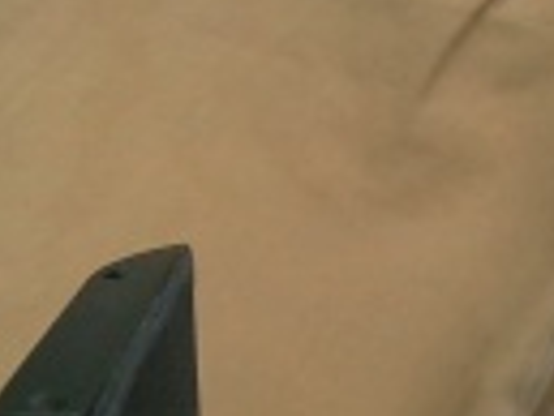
Give the depth of the spot at (242, 169) relative to the camera. Give it in mm. A rough figure will do. -> Approx. 172 mm.
State how much farther from the camera the spot at (173, 212) is than the spot at (513, 285). Give it in mm. A rough figure will do. -> Approx. 25 mm.
which of the spot at (70, 328) and the spot at (221, 340) does the camera see from farther away -> The spot at (221, 340).
Guess how far the spot at (307, 383) is from the lens. Give it in mm. A rough figure will do. -> Approx. 147 mm.
Is the spot at (435, 117) more distant from the camera than 90 mm? Reply YES or NO. -> YES.
For the log: distance between the spot at (242, 169) and the spot at (221, 340)? Give it in mm. A rough figure will do. -> Approx. 33 mm.
From the spot at (173, 212), how far is the spot at (307, 383)? Give it in mm. A rough figure will do. -> Approx. 42 mm.
